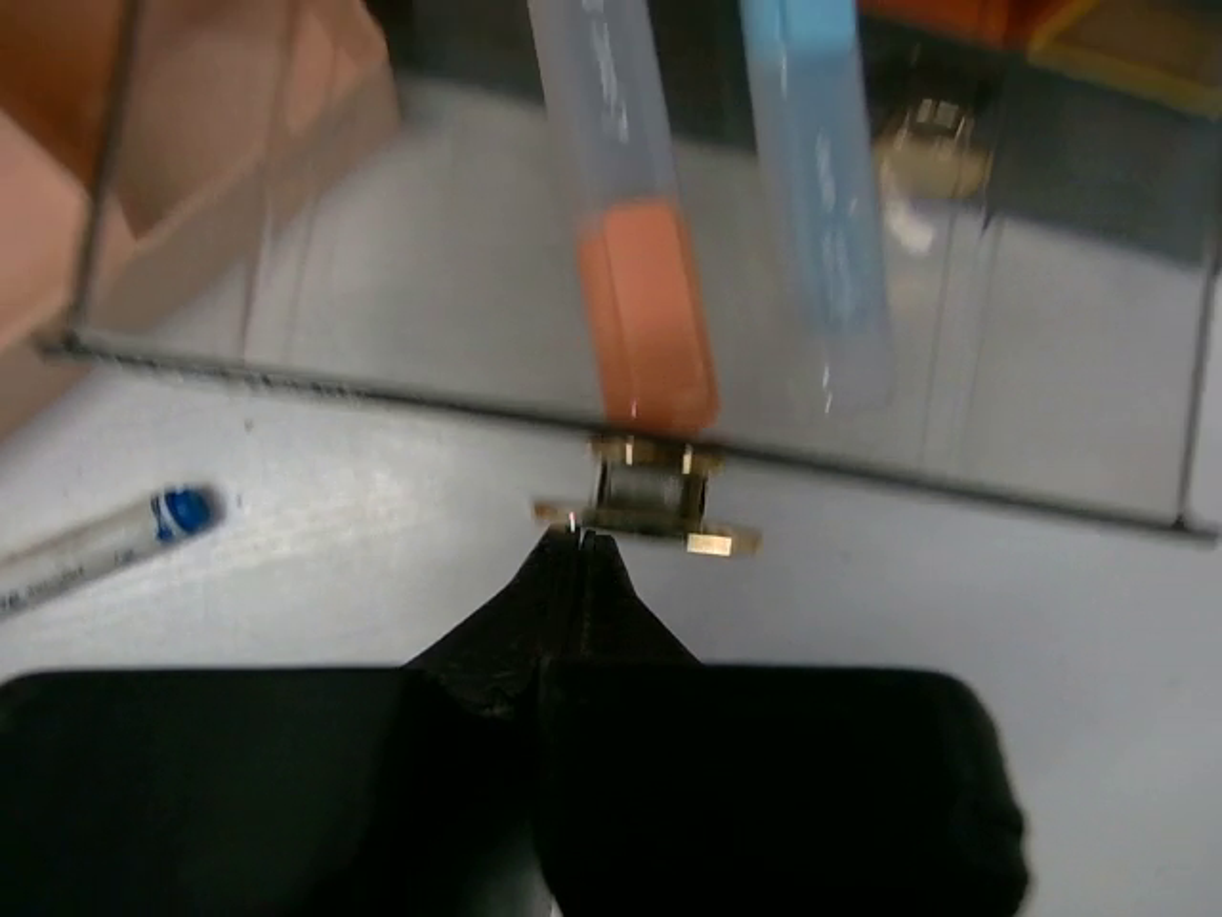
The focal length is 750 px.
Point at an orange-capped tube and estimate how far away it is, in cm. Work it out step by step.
Pixel: (592, 42)
Edges: (579, 223), (678, 204)
Apparent size = √((678 - 579)² + (223 - 204)²) = 101 px
Actual size ≈ 1.9 cm
Distance = focal length · actual size / apparent size = 750 · 1.9 / 101 = 14.1 cm
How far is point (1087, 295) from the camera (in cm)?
27.9
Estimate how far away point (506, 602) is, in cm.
10.3
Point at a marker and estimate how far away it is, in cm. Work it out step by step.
Pixel: (44, 572)
Edges: (91, 523), (112, 572)
Apparent size = √((112 - 91)² + (572 - 523)²) = 53 px
Actual size ≈ 1.5 cm
Distance = focal length · actual size / apparent size = 750 · 1.5 / 53 = 21.2 cm
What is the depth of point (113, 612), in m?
0.219
